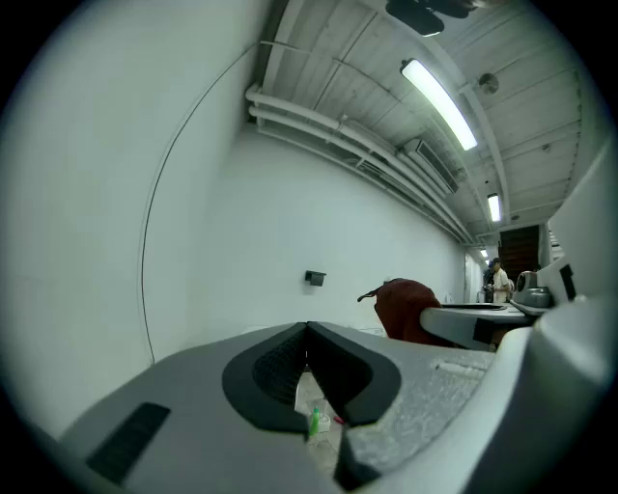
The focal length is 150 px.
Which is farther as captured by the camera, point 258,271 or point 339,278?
point 339,278

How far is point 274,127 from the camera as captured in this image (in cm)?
152.4

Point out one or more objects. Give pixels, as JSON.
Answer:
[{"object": "person", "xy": [499, 282]}]

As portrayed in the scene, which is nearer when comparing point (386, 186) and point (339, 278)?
point (339, 278)

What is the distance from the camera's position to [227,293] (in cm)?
116.9

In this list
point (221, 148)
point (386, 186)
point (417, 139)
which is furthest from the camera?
point (386, 186)

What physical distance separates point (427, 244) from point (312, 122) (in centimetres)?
286.8

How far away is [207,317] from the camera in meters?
1.073

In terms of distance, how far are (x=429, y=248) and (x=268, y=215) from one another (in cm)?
297.4

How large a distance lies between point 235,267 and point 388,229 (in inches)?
80.09

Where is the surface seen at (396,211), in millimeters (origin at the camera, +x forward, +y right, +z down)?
(2090, 1426, -592)

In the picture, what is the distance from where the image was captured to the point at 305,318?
1390 mm

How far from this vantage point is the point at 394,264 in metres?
1.928

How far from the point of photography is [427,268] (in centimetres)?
228.7

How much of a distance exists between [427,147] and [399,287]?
2298mm

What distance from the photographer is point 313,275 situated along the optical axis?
1.367 meters

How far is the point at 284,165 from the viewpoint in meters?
1.491

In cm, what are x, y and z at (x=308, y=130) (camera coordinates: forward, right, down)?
(131.9, 1.2, -127.4)
